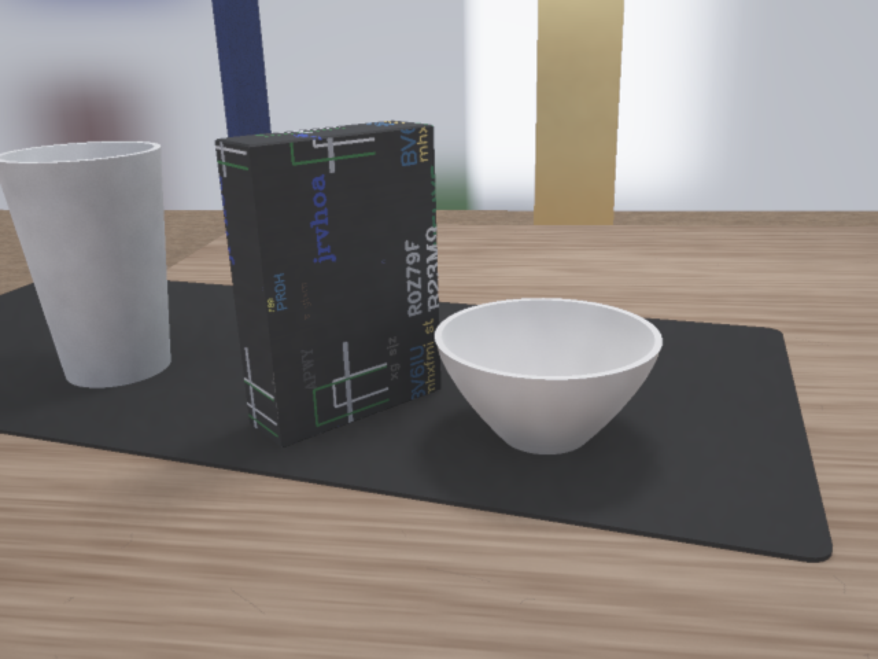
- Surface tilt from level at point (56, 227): 84 deg
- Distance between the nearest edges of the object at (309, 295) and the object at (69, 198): 7 cm
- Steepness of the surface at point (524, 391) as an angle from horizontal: 71 deg
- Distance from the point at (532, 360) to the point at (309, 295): 10 cm
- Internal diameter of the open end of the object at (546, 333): 8 cm
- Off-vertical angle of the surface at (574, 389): 16 deg
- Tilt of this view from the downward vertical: 69 deg
